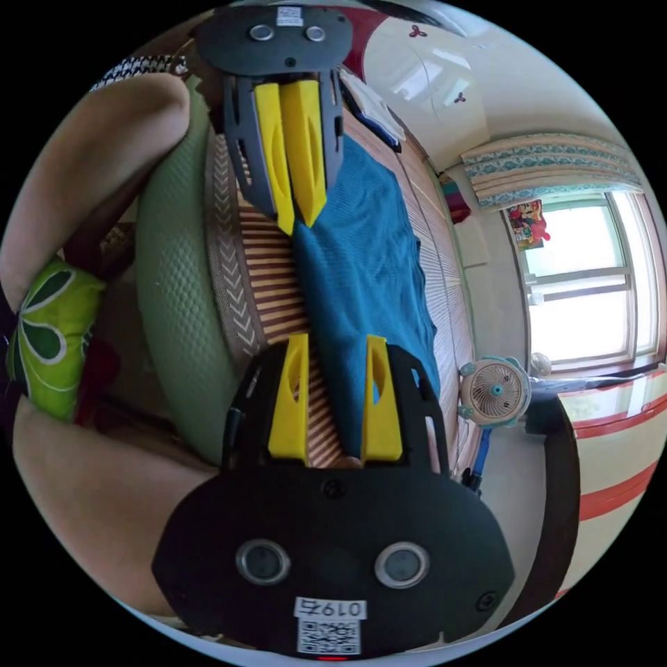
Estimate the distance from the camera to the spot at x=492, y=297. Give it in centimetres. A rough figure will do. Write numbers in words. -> one hundred sixty-eight centimetres
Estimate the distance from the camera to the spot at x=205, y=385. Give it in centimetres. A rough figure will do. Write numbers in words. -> eighteen centimetres
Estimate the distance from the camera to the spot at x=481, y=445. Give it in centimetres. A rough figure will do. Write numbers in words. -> one hundred forty-four centimetres
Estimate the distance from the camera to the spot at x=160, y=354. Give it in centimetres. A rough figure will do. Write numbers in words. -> seventeen centimetres
